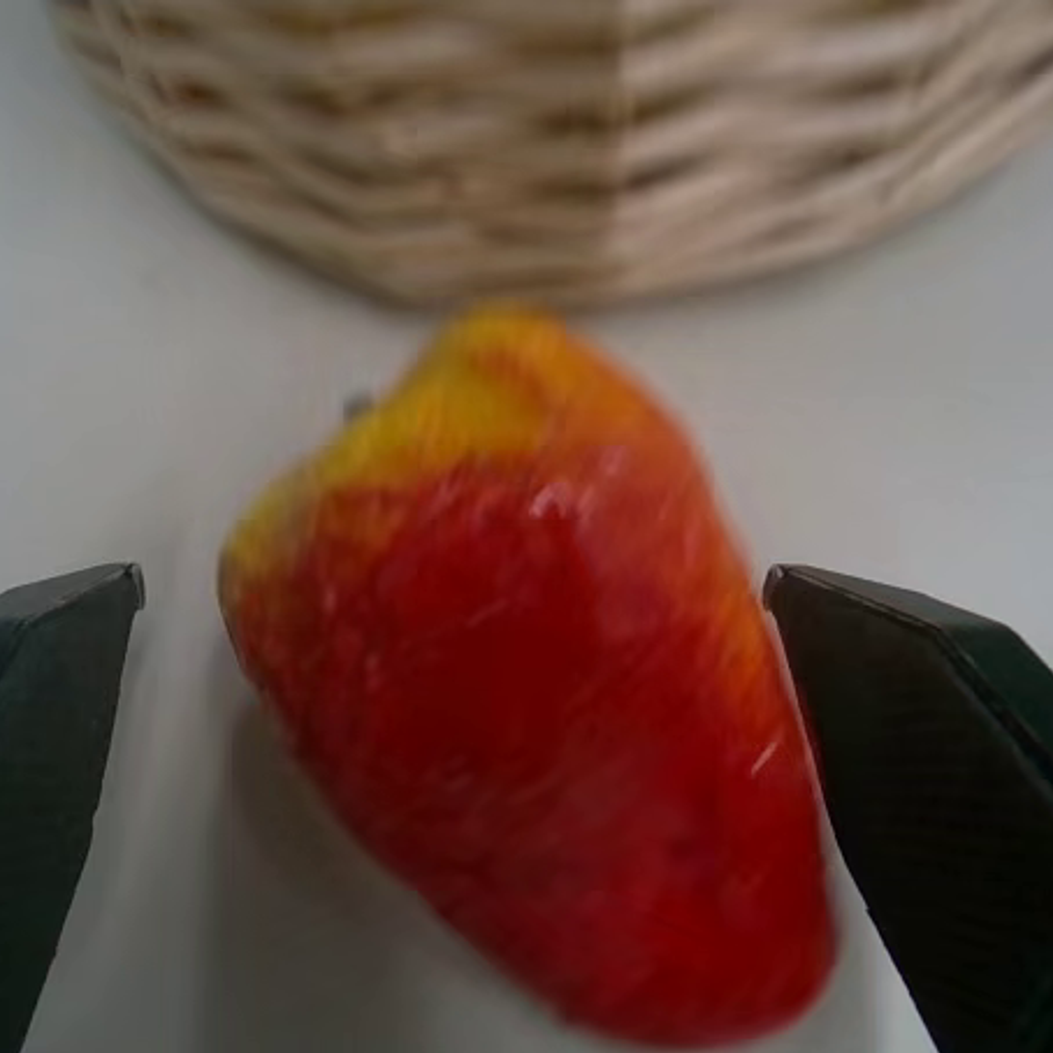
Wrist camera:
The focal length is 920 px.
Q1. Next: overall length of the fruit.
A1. around 2.7 inches

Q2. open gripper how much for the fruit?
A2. around 1.6 inches

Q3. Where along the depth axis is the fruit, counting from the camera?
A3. around 2.9 inches

